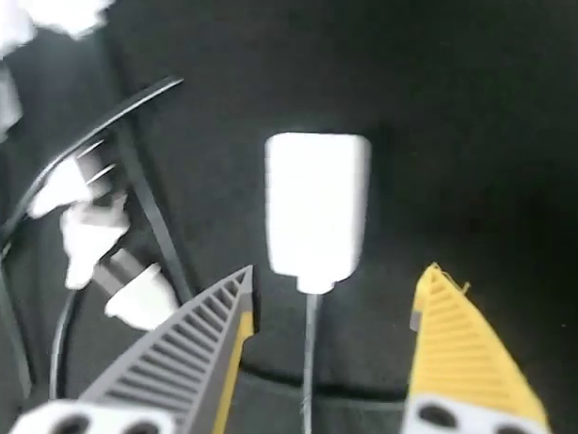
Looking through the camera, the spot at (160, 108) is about 19.0 centimetres away.
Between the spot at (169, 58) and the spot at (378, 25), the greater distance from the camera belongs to the spot at (169, 58).
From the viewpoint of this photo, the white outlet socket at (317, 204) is 14.5 centimetres away.
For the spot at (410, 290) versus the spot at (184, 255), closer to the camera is the spot at (410, 290).
